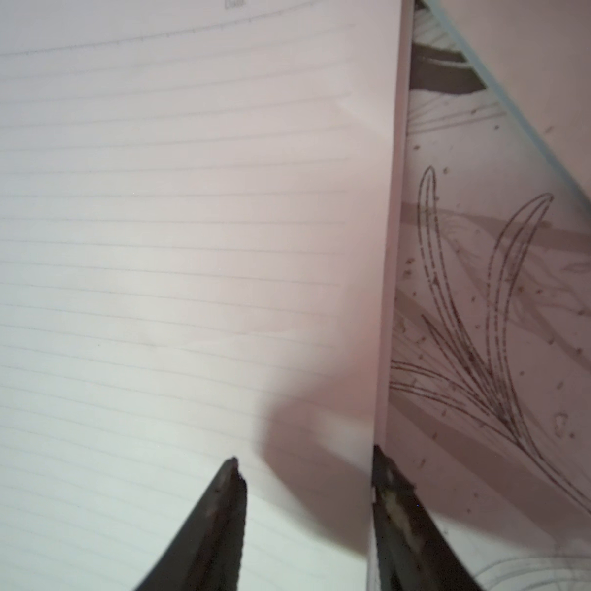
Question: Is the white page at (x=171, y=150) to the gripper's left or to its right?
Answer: Left

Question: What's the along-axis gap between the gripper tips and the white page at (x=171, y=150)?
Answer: 5.0 cm

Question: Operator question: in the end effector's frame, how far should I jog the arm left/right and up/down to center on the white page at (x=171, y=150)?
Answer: Left 4.4 cm, up 7.7 cm

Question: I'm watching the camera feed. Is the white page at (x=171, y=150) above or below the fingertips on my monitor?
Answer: Above

